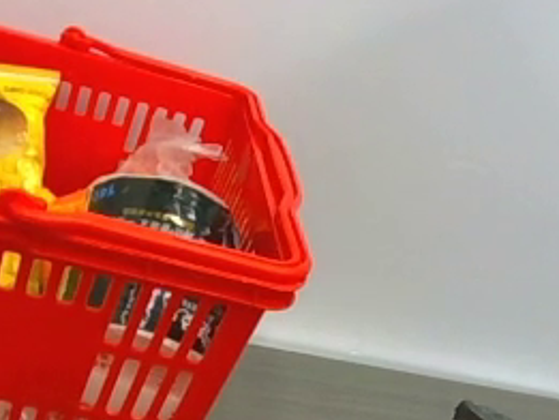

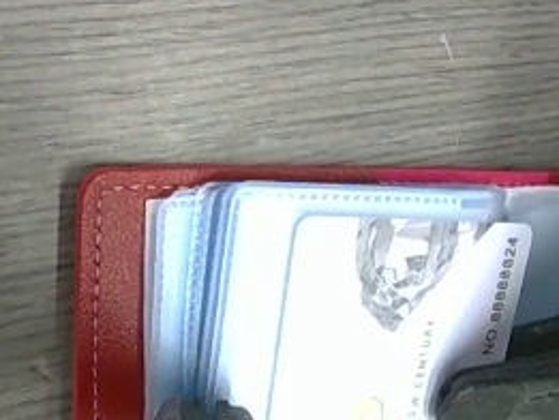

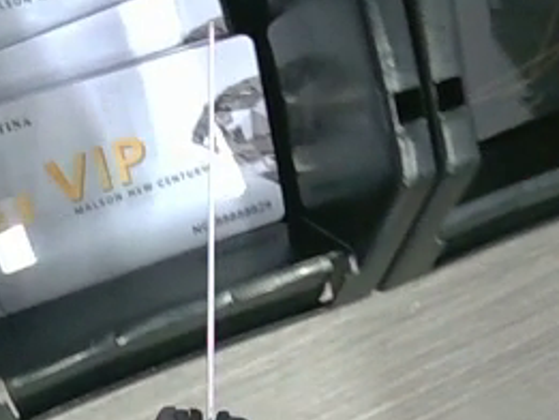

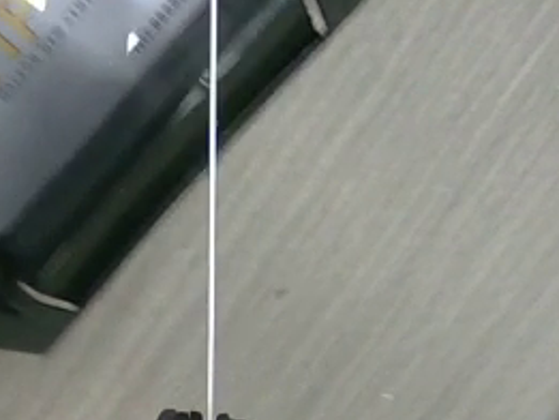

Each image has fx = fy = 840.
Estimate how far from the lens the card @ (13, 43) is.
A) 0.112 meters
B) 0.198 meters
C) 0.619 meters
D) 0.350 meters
B) 0.198 meters

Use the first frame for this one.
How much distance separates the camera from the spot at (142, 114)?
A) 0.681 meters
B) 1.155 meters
A) 0.681 meters

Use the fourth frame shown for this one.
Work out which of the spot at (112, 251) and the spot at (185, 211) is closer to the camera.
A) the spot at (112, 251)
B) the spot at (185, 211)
A) the spot at (112, 251)

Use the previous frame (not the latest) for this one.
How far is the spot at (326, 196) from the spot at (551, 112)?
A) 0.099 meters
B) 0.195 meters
A) 0.099 meters

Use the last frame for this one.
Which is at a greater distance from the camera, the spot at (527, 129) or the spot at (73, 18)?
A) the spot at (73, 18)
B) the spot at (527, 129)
B) the spot at (527, 129)

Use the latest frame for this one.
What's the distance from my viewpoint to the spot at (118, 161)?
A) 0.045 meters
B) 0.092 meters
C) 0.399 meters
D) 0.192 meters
D) 0.192 meters

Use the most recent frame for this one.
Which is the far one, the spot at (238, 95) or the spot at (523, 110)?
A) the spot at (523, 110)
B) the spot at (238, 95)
A) the spot at (523, 110)

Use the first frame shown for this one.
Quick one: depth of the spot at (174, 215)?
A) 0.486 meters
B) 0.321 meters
A) 0.486 meters

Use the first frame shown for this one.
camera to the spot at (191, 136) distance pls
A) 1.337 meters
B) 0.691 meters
B) 0.691 meters

